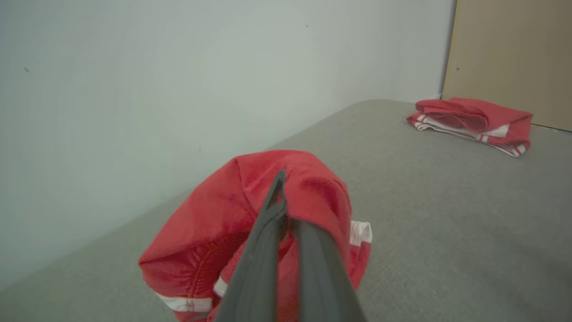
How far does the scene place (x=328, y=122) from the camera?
511mm

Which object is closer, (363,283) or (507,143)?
(363,283)

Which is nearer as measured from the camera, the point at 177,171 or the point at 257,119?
the point at 177,171

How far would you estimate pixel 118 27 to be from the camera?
1.218 feet

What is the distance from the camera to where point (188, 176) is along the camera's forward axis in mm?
529

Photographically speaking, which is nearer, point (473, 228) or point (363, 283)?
point (363, 283)

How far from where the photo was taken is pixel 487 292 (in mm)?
178

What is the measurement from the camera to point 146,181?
477 millimetres

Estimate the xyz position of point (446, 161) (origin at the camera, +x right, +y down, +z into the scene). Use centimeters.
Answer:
(23.5, -1.5, 31.0)

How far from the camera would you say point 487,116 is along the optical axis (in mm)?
315

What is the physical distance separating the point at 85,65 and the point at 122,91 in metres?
0.07

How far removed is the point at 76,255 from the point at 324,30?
0.76 metres

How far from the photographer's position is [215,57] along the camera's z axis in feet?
1.58

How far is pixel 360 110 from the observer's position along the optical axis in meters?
0.54

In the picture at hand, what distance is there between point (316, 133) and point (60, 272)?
0.47 m

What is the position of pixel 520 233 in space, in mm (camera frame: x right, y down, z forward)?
(245, 65, 213)

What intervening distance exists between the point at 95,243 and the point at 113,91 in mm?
277

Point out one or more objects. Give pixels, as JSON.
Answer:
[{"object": "tan panel", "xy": [509, 53]}]
